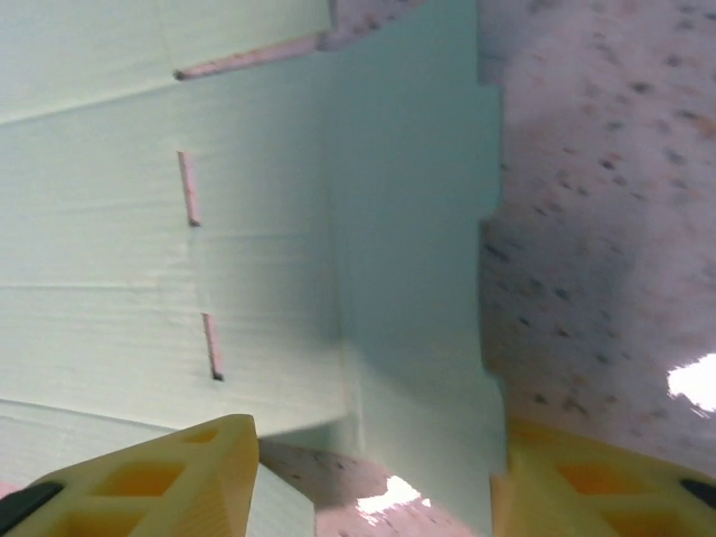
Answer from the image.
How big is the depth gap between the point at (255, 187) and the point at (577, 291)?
23 mm
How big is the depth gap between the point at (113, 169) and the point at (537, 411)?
32 mm
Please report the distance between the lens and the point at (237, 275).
118 mm
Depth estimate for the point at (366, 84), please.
90 mm
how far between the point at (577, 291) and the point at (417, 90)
51 mm
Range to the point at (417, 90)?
85 mm
